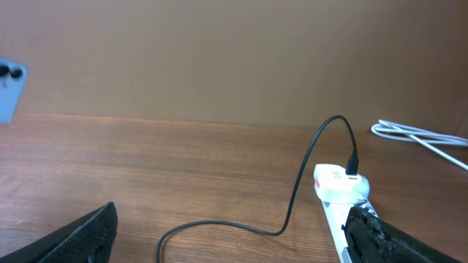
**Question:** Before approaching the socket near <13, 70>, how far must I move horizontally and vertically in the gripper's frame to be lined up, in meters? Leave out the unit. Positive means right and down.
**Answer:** -0.229, -0.027

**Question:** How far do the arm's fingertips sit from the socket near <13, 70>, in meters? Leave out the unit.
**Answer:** 0.290

